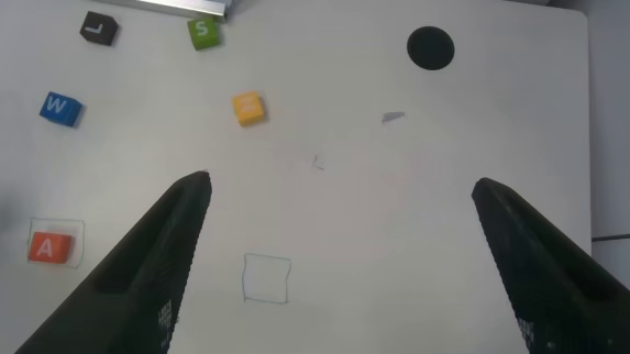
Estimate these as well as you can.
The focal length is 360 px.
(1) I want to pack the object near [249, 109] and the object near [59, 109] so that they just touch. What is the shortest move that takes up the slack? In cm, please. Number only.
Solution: 17.0
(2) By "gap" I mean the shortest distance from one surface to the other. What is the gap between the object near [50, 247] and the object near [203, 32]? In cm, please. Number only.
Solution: 25.0
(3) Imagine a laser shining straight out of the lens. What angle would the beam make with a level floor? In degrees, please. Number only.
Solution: 76
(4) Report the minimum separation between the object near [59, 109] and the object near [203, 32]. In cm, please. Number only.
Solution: 14.3
